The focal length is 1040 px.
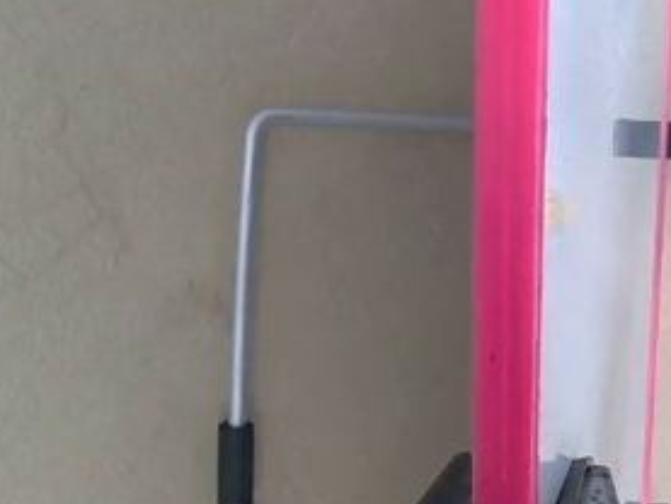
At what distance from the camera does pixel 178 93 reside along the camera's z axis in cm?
30.0

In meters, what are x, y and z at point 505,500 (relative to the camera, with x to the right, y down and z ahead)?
(0.016, 0.024, 0.098)

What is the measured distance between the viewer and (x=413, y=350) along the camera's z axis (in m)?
0.345

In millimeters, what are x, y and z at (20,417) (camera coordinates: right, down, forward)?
(-81, 44, 298)

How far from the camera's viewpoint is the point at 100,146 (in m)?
0.294

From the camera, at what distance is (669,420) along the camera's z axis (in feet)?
1.331

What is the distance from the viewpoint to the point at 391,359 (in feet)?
1.123

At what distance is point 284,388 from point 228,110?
3.35 inches

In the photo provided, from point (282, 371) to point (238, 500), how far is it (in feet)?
0.133

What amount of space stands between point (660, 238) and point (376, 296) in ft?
0.372

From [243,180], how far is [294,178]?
15 millimetres

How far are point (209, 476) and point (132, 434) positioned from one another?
0.027 meters

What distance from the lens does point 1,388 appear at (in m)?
0.295

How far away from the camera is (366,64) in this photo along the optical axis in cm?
32.0

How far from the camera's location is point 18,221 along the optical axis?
0.949ft

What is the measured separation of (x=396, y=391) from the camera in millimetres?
345

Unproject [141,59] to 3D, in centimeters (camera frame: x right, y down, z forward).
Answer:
(-4.8, -5.0, 29.4)

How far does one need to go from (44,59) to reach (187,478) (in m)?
0.123
